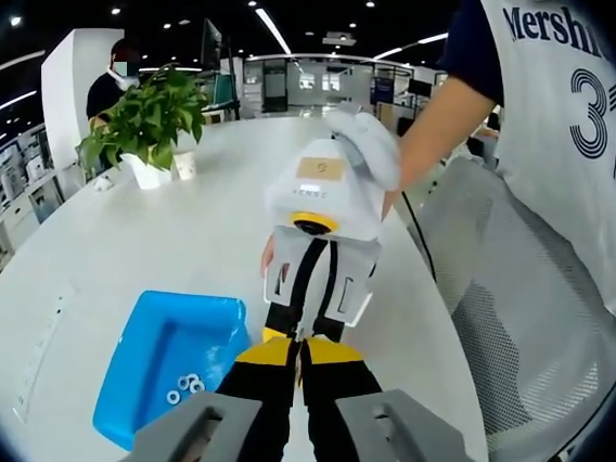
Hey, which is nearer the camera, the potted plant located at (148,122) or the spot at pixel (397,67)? potted plant located at (148,122)
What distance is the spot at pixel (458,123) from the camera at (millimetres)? 192
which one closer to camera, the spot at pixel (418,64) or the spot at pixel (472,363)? spot at pixel (472,363)
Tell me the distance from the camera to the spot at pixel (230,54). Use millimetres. 1278
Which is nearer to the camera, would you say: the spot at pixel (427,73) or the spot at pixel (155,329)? spot at pixel (155,329)
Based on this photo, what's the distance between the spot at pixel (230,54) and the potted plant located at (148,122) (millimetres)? 1444
